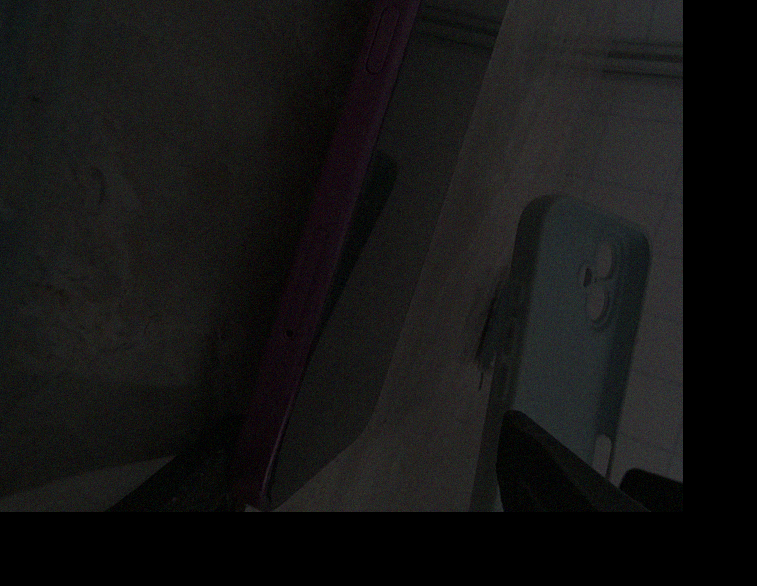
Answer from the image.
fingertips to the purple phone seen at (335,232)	1.8 inches
